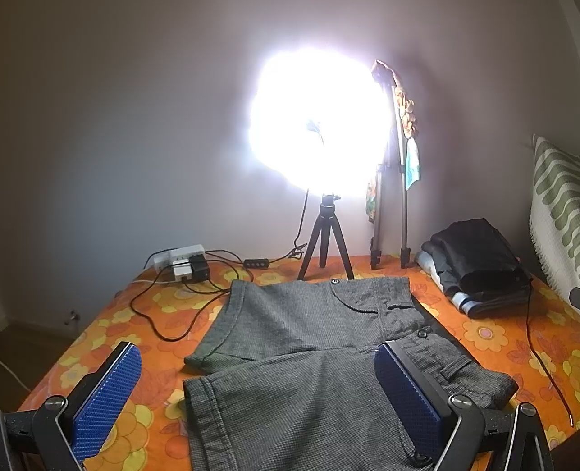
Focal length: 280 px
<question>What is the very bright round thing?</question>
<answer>a lit lamp</answer>
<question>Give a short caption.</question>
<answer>Robot gripper facing clothes on a floral-covered table</answer>
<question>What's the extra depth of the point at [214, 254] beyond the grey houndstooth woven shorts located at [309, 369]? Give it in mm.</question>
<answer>About 419 mm</answer>
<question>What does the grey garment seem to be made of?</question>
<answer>woven fabric</answer>
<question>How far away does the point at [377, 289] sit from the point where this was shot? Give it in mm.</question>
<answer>About 524 mm</answer>
